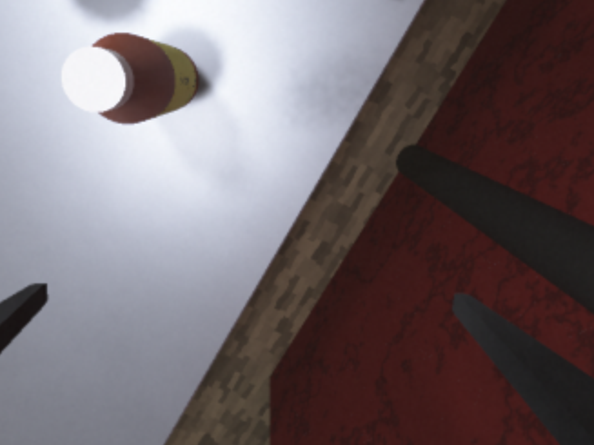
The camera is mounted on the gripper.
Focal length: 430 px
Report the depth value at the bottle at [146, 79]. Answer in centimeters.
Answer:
21.6
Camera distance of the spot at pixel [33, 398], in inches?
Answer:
16.5
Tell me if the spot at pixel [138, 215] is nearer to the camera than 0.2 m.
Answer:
No
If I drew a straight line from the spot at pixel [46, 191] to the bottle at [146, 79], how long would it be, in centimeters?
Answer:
20.0
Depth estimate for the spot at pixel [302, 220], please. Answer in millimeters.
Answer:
1148
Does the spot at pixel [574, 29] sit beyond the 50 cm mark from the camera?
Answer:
Yes
